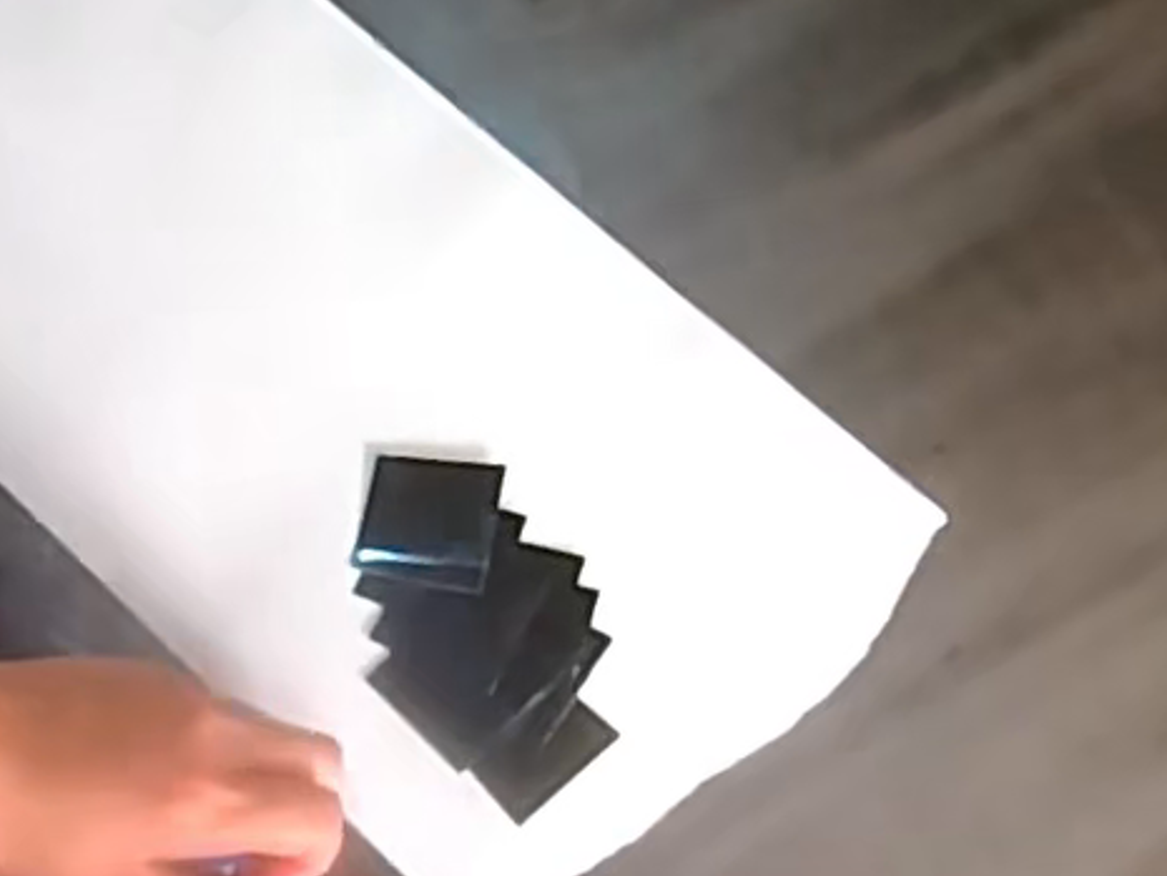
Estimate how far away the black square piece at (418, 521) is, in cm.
52.3
